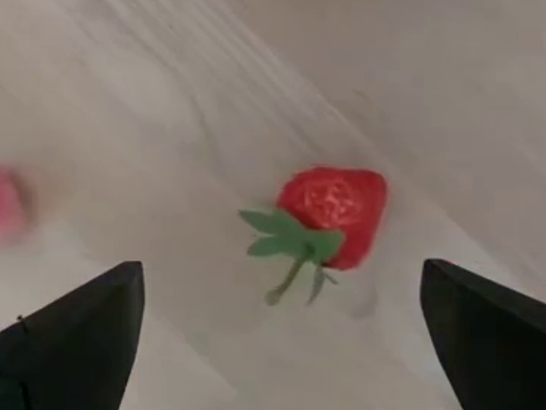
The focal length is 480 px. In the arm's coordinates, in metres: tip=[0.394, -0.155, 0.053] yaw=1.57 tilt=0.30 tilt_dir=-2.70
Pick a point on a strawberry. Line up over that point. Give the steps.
Strawberry: at (330, 210)
Spot straight below the gripper: (286, 248)
Offset right in the image: about 0.012 m
Offset up in the image: about 0.012 m
Image right, in the arm's axes = (cos(yaw), sin(yaw)) = (cos(1.57), sin(1.57)) = (0.001, 1.000)
Image up, in the arm's axes = (-sin(yaw), cos(yaw)) = (-1.000, 0.001)
Move = offset right * image right + offset up * image up = 0.012 * (0.001, 1.000) + 0.012 * (-1.000, 0.001) = (-0.012, 0.012) m
New position = tip + move = (0.394, -0.155) + (-0.012, 0.012) = (0.382, -0.143) m
Length of the move = sqrt((-0.012)^2 + 0.012^2) = 0.017 m
Lined up to begin with (within 0.02 m)? 0.017 < 0.02, so yes
